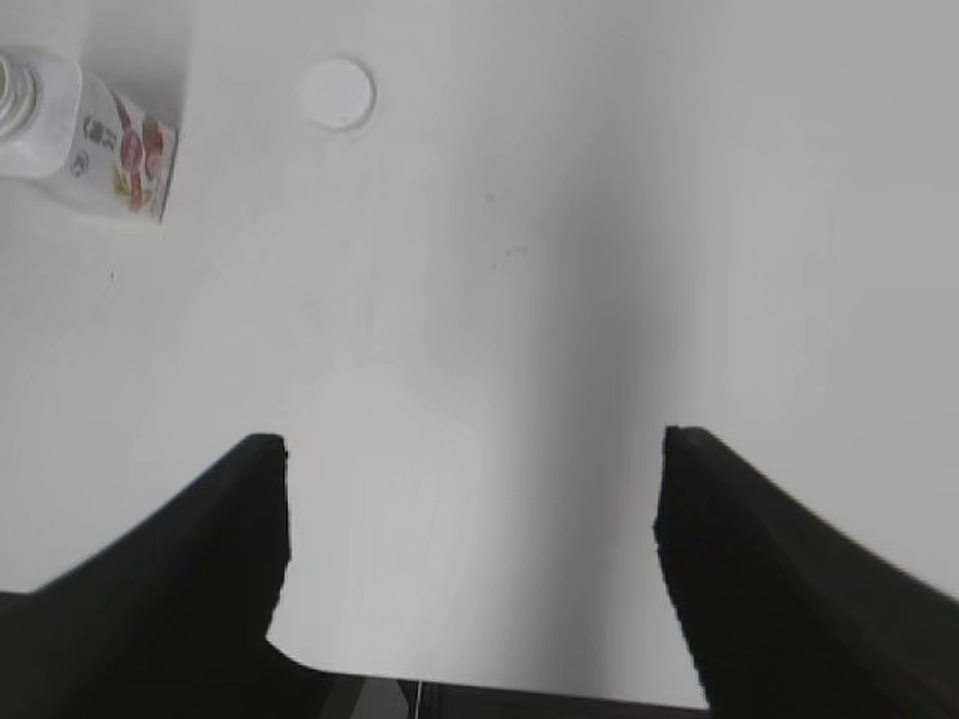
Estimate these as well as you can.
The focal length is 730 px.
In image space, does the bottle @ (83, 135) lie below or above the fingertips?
In the frame, the bottle @ (83, 135) is above the fingertips.
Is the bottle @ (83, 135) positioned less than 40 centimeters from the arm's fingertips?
Yes.
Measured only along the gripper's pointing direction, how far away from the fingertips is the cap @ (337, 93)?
Around 12.6 inches to go.
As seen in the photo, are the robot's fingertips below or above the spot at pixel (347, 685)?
In the photo, the robot's fingertips are above the spot at pixel (347, 685).
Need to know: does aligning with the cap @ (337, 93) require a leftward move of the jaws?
Yes.
